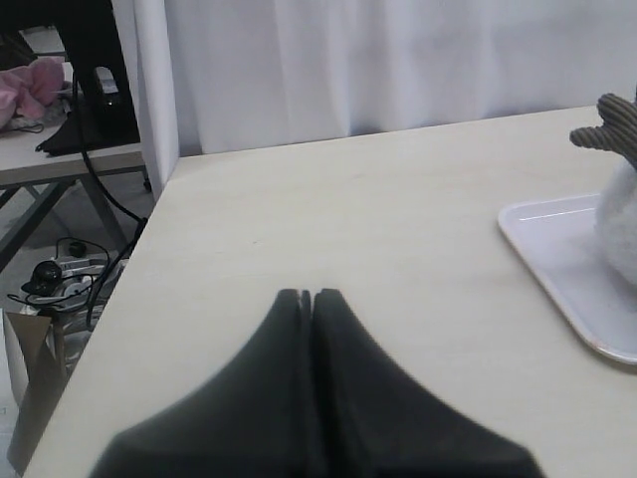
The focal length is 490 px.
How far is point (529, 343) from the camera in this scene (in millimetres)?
356

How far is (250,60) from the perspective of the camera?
639mm

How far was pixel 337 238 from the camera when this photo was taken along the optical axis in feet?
1.624

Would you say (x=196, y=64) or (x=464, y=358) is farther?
(x=196, y=64)

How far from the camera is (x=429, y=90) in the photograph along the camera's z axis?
673 millimetres

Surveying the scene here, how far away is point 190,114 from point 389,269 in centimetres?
38.5

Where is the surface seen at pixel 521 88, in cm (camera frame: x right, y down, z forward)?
(28.0, -17.6, 67.7)

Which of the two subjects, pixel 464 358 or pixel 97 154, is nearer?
pixel 464 358

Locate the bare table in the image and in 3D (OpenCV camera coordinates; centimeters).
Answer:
(348,220), at (3.4, 0.4, 52.0)

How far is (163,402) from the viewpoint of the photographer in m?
0.355

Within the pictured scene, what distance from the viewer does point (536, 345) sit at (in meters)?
0.353

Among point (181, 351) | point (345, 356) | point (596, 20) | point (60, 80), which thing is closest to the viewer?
point (345, 356)

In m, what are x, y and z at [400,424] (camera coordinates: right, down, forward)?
(0.011, 0.027, 0.063)

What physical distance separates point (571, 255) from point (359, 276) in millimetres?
182

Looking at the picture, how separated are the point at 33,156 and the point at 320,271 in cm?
60.8

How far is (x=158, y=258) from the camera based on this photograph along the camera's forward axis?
1.671 feet

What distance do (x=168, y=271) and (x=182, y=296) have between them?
0.152 feet

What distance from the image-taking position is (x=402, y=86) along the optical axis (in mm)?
662

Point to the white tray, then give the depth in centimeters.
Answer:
(557, 270), 41.1 centimeters
